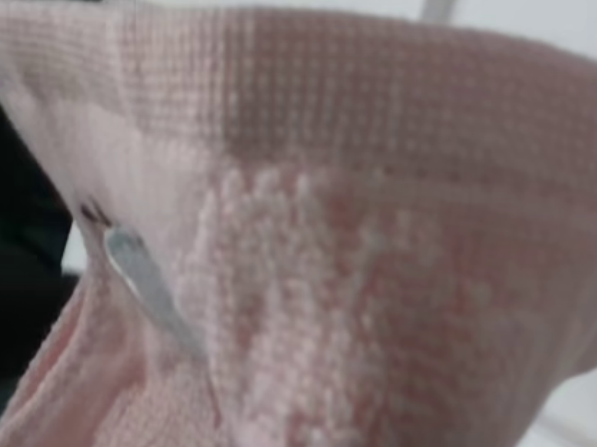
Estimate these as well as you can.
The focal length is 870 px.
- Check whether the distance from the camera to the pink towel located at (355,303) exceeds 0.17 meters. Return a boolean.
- False
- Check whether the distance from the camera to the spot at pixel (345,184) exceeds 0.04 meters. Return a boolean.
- True
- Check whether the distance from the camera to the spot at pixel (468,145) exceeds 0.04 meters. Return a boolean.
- True
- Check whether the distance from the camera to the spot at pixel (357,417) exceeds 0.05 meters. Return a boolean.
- True
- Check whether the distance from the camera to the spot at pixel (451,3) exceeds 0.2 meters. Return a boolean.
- True
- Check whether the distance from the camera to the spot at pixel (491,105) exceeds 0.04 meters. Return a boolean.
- True
